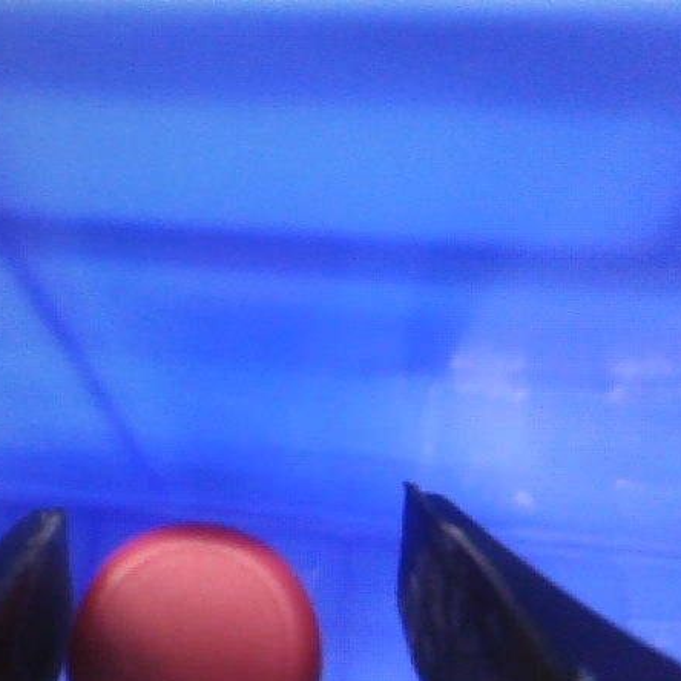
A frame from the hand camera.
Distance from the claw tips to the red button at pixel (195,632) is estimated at 0.013 m.
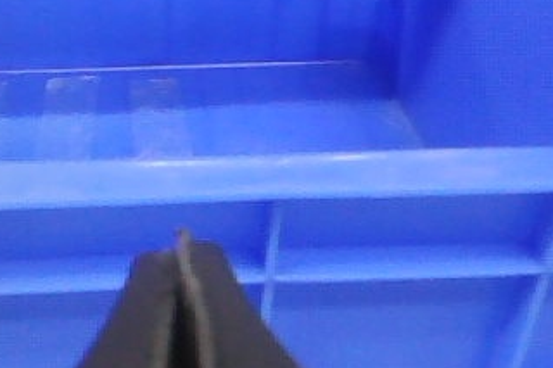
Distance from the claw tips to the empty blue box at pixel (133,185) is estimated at 0.057 m.
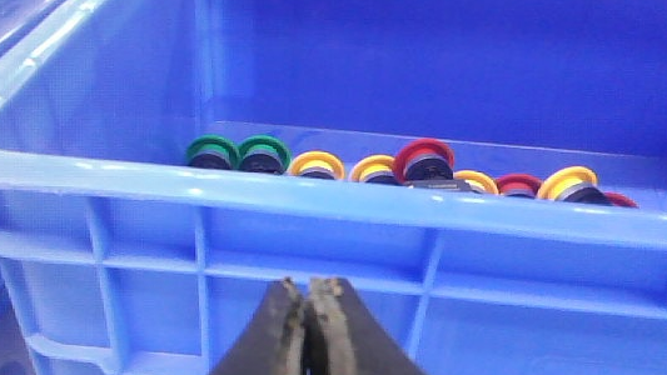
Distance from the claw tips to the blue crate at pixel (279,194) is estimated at 0.054 m.
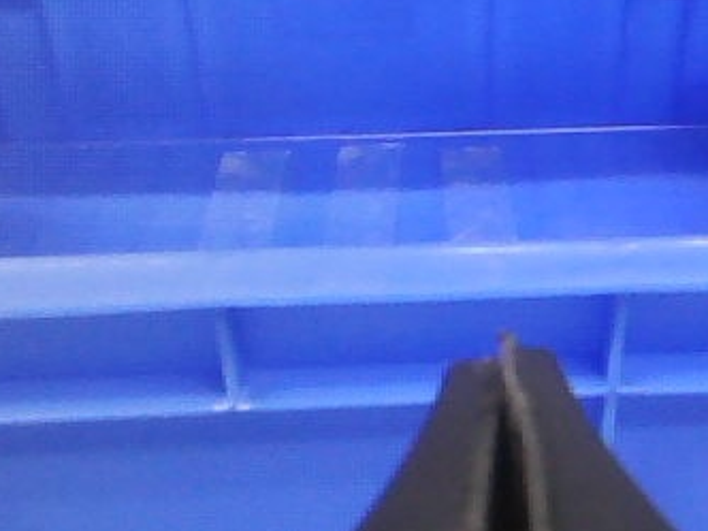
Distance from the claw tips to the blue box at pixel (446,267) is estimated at 0.061 m.
